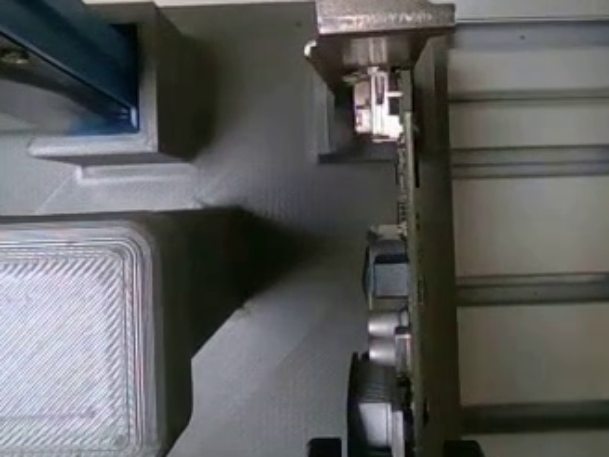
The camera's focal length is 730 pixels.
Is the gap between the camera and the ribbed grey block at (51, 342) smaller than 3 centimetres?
no
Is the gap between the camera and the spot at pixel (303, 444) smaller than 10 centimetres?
no
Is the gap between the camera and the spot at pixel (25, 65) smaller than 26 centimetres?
yes
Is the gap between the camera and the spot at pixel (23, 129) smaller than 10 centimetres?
no
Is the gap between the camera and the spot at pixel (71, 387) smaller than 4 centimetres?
no
